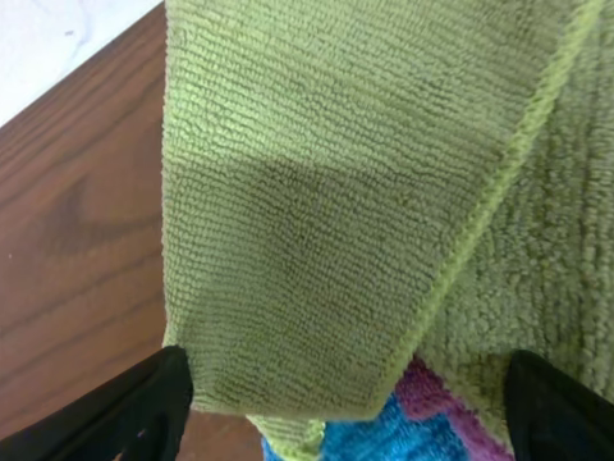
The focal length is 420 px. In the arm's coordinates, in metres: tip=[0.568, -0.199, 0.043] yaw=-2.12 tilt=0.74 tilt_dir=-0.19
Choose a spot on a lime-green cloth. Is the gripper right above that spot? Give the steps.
Lime-green cloth: pixel (459, 167)
Spot straight below the gripper: (343, 381)
Error right in the picture ≈ 0.029 m
Error up in the picture ≈ 0.045 m
Picture right, in the arm's axes = (cos(yaw), sin(yaw)) = (cos(-2.12), sin(-2.12)) = (-0.522, -0.853)
Picture up, in the arm's axes = (-sin(yaw), cos(yaw)) = (0.853, -0.522)
Move = error right × picture right + error up × picture up = 0.029 × (-0.522, -0.853) + 0.045 × (0.853, -0.522) = (0.023, -0.048) m
New position = tip + move = (0.568, -0.199) + (0.023, -0.048) = (0.591, -0.247) m
Distance to move = √(0.023² + (-0.048)²) = 0.053 m
Lined up (within 0.02 m)? 0.053 ≥ 0.02, so no
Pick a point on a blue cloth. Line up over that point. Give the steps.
Blue cloth: pixel (386, 439)
Spot straight below the gripper: (343, 381)
Error right in the picture ≈ 0.003 m
Error up in the picture ≈ -0.018 m
Picture right, in the arm's axes = (cos(yaw), sin(yaw)) = (cos(-2.12), sin(-2.12)) = (-0.522, -0.853)
Picture up, in the arm's axes = (-sin(yaw), cos(yaw)) = (0.853, -0.522)
Move = error right × picture right + error up × picture up = 0.003 × (-0.522, -0.853) + (-0.018) × (0.853, -0.522) = (-0.017, 0.007) m
New position = tip + move = (0.568, -0.199) + (-0.017, 0.007) = (0.551, -0.192) m
Distance to move = √((-0.017)² + 0.007²) = 0.018 m
Lined up already (within 0.02 m)? 0.018 < 0.02, so yes
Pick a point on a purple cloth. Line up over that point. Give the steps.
Purple cloth: pixel (426, 401)
Spot straight below the gripper: (343, 381)
Error right in the picture ≈ 0.017 m
Error up in the picture ≈ -0.005 m
Picture right, in the arm's axes = (cos(yaw), sin(yaw)) = (cos(-2.12), sin(-2.12)) = (-0.522, -0.853)
Picture up, in the arm's axes = (-sin(yaw), cos(yaw)) = (0.853, -0.522)
Move = error right × picture right + error up × picture up = 0.017 × (-0.522, -0.853) + (-0.005) × (0.853, -0.522) = (-0.013, -0.012) m
New position = tip + move = (0.568, -0.199) + (-0.013, -0.012) = (0.555, -0.211) m
Distance to move = √((-0.013)² + (-0.012)²) = 0.018 m
Lined up already (within 0.02 m)? 0.018 < 0.02, so yes
